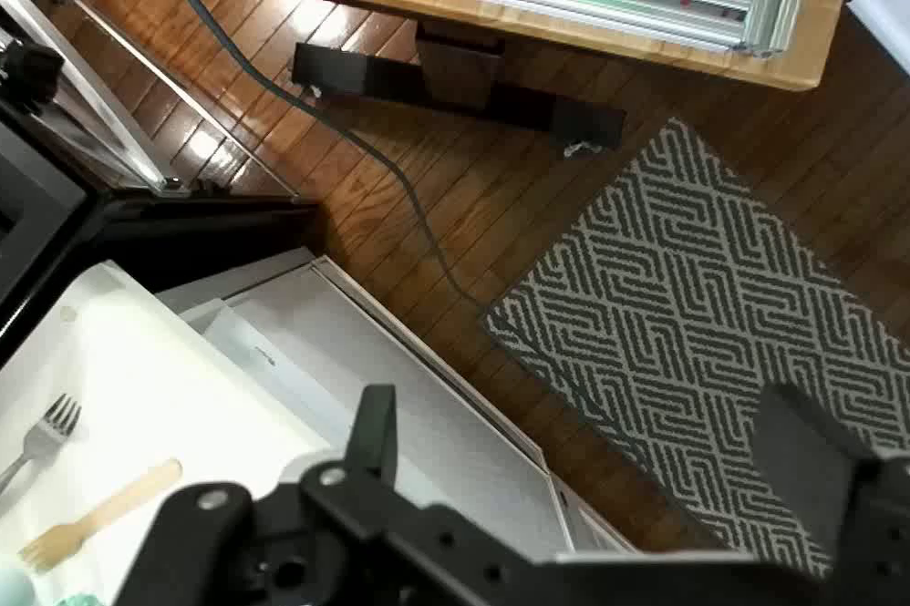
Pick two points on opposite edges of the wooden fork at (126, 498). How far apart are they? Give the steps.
Physical size: about 15.6 cm
Edge pixels: (27, 563), (180, 464)
Size in pixels = sqrt((180 - 27)^2 + (563 - 464)^2) = 182 px
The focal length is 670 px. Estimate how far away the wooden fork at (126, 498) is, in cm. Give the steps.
Distance = focal length * physical size / size in pixels = 670 * 15.6 / 182 = 57.4 cm
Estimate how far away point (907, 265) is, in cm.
138.4
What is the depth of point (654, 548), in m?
1.554
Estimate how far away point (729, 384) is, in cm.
144.8
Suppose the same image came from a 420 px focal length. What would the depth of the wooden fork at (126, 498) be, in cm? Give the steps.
Distance = focal length * physical size / size in pixels = 420 * 15.6 / 182 = 36.0 cm
